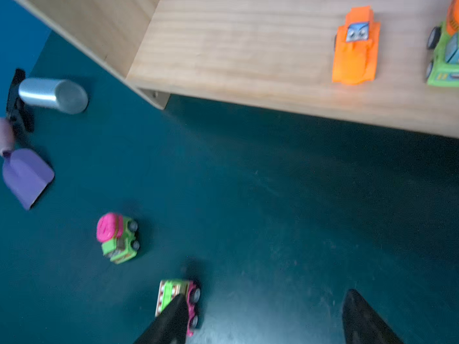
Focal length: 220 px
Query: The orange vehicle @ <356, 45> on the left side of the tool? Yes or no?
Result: No
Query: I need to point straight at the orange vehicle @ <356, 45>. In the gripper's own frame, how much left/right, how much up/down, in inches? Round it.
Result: Right by 3 inches, then up by 4 inches
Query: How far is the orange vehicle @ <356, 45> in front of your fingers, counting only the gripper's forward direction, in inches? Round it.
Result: 4 inches
